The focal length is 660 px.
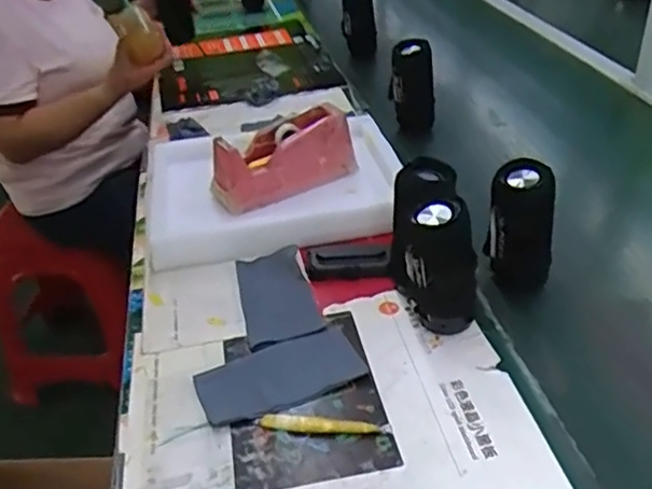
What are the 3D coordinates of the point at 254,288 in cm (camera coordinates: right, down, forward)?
(-8.6, 5.2, 79.2)

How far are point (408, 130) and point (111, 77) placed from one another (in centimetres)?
60.7

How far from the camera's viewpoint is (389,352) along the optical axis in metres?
0.69

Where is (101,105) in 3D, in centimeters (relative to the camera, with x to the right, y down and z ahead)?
(-47.6, -29.6, 139.9)

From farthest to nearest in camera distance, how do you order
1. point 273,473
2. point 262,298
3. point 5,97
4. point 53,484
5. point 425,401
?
1. point 5,97
2. point 53,484
3. point 262,298
4. point 425,401
5. point 273,473

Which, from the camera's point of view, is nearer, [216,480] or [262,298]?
[216,480]

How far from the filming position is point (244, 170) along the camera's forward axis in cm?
92.6

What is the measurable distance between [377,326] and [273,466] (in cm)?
20.5

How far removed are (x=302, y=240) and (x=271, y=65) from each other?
0.76 metres

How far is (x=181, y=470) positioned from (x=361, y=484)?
16.0cm

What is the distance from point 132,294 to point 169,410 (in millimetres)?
221

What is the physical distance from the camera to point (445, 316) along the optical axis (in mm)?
684

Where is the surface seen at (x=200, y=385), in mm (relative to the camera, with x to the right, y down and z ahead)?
(-125, 141, 660)

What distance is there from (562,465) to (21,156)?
1.27 metres

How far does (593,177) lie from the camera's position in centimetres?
135.9

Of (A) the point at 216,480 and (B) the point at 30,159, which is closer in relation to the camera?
(A) the point at 216,480

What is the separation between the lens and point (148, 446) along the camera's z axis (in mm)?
606

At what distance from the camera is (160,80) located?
1.40m

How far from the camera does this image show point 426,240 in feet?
2.10

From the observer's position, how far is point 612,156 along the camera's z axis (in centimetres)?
143.7

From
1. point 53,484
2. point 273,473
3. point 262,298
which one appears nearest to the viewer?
point 273,473

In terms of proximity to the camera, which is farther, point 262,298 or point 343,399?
point 262,298

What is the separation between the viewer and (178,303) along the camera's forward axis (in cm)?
77.2
